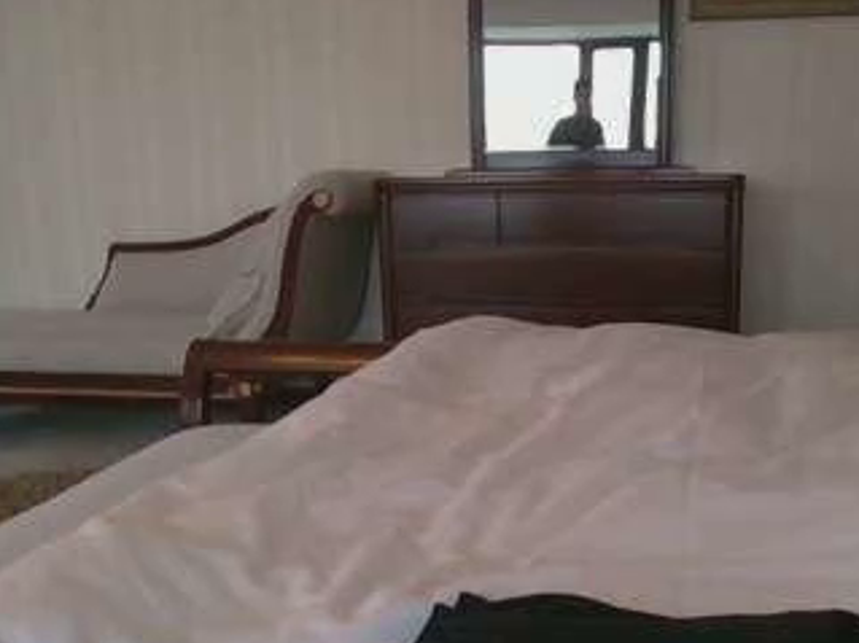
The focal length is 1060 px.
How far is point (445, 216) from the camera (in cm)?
331.8
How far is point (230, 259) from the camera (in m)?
3.788
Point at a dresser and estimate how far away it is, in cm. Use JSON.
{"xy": [545, 246], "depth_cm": 329.3}
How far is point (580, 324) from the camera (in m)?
3.337
